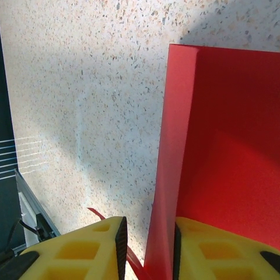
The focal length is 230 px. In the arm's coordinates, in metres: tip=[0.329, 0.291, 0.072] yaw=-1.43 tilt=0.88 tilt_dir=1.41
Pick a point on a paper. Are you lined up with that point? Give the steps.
Paper: pixel (236, 146)
Spot straight below the gripper: (211, 194)
Gap right in the image ≈ 0.011 m
Gap up in the image ≈ 0.028 m
Image right, in the arm's axes = (cos(yaw), sin(yaw)) = (cos(-1.43), sin(-1.43)) = (0.140, -0.990)
Image up, in the arm's axes = (-sin(yaw), cos(yaw)) = (0.990, 0.140)
Move = gap right * image right + gap up * image up = 0.011 * (0.140, -0.990) + 0.028 * (0.990, 0.140) = (0.029, -0.007) m
New position = tip + move = (0.329, 0.291) + (0.029, -0.007) = (0.358, 0.284) m
Length of the move = sqrt(0.029^2 + (-0.007)^2) = 0.030 m
Lined up (within 0.02 m)? 0.030 >= 0.02, so no
